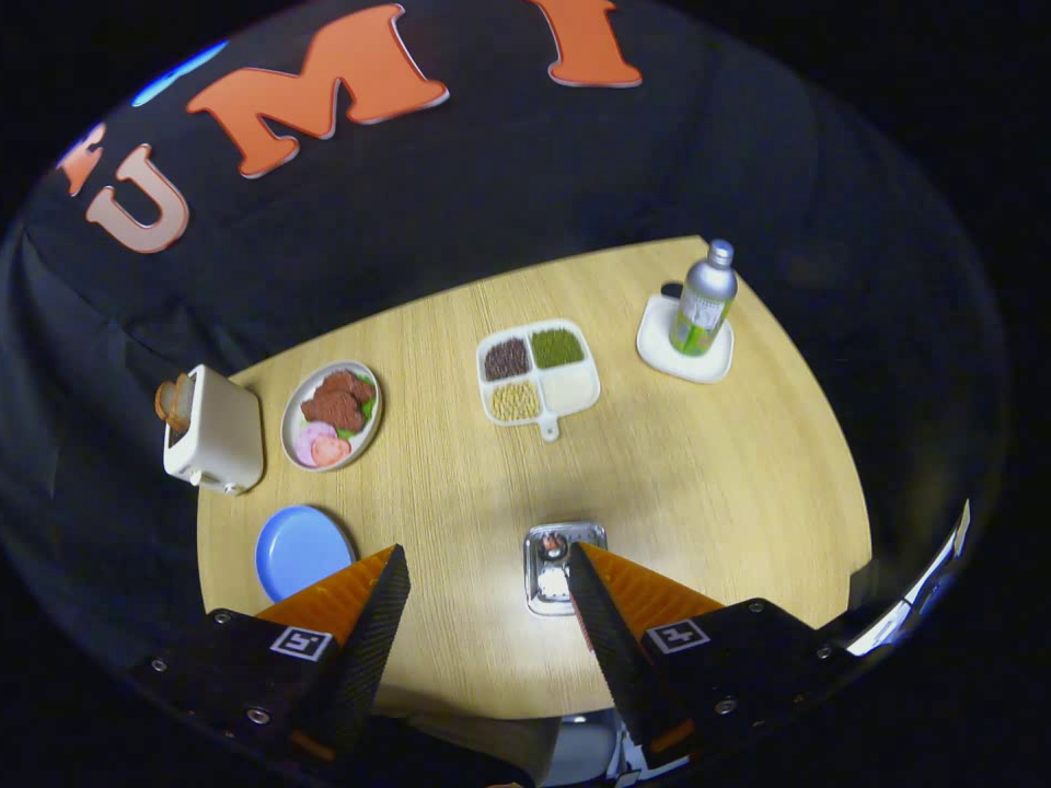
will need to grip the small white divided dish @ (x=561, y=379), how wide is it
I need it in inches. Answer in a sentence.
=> The small white divided dish @ (x=561, y=379) is roughly 6.1 inches across.
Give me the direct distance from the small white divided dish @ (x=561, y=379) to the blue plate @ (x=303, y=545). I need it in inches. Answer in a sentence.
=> The distance of the small white divided dish @ (x=561, y=379) from the blue plate @ (x=303, y=545) is about 17.3 inches.
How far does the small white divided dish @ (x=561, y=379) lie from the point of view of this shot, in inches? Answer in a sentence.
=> The depth of the small white divided dish @ (x=561, y=379) is 17.5 inches.
